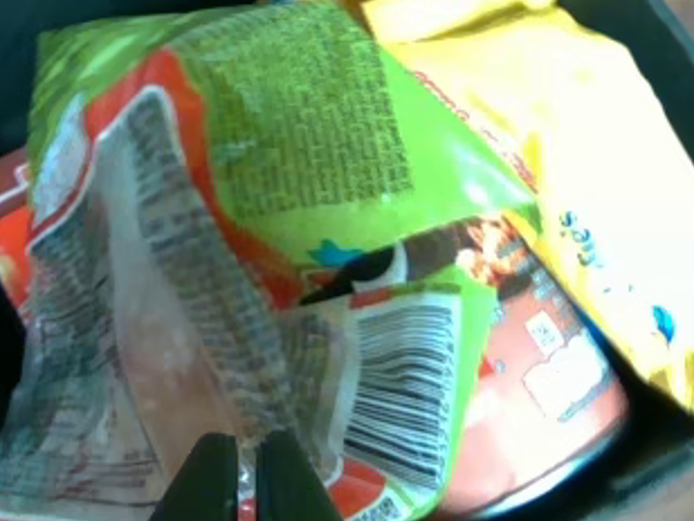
In camera coordinates, the point at (x=652, y=346) has a depth of 0.18 m.
Of the point at (x=306, y=479) and the point at (x=450, y=398), the lower depth value goes to the point at (x=306, y=479).
Taking the point at (x=385, y=510) as the reference, the point at (x=466, y=427) is farther away by 0.04 m.
The photo places the point at (x=495, y=187) at a depth of 0.15 m.
The distance from the camera to the point at (x=506, y=454) is 0.17 m.
Measured point to point, the point at (x=506, y=454) and the point at (x=385, y=510) are 0.05 m apart.
